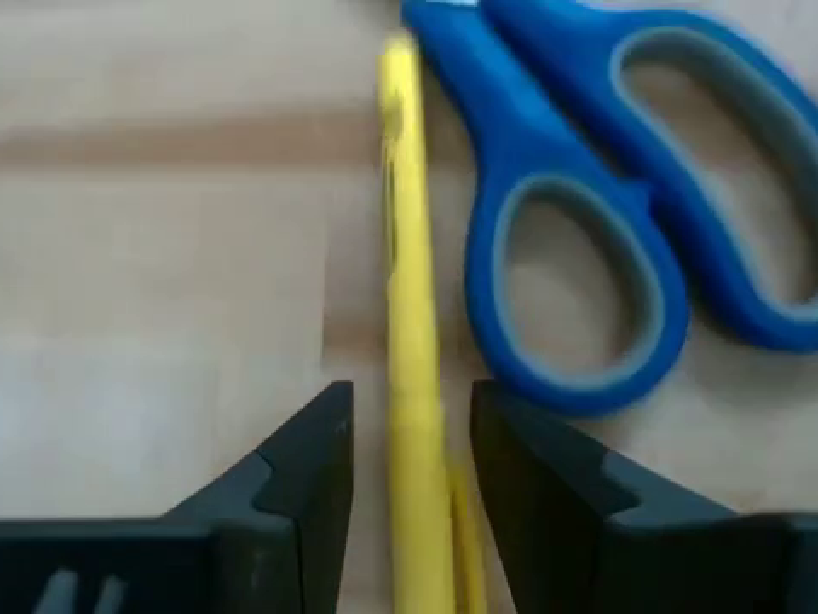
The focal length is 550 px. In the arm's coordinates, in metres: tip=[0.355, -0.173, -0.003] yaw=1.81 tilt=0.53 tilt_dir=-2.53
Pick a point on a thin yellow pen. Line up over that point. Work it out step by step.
Thin yellow pen: pixel (406, 256)
Where the gripper would land: (422, 401)
Offset right in the image: about -0.002 m
Offset up in the image: about 0.027 m
Image right, in the arm's axes = (cos(yaw), sin(yaw)) = (cos(1.81), sin(1.81)) = (-0.237, 0.972)
Image up, in the arm's axes = (-sin(yaw), cos(yaw)) = (-0.972, -0.237)
Move = offset right * image right + offset up * image up = -0.002 * (-0.237, 0.972) + 0.027 * (-0.972, -0.237) = (-0.026, -0.008) m
Goal = tip + move = (0.355, -0.173) + (-0.026, -0.008) = (0.329, -0.181) m
Distance to move = sqrt((-0.026)^2 + (-0.008)^2) = 0.027 m
Lined up to begin with (within 0.02 m)? 0.027 >= 0.02, so no
